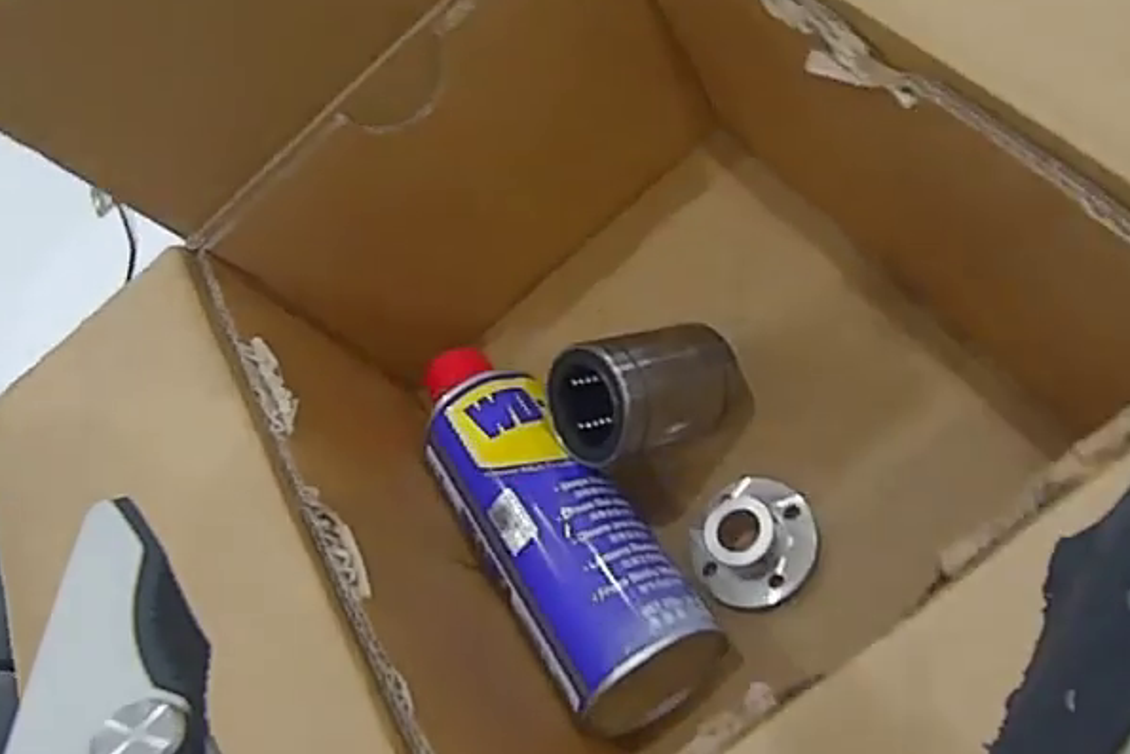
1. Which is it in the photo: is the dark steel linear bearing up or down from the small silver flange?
up
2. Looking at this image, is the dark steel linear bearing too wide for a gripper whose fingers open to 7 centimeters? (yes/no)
no
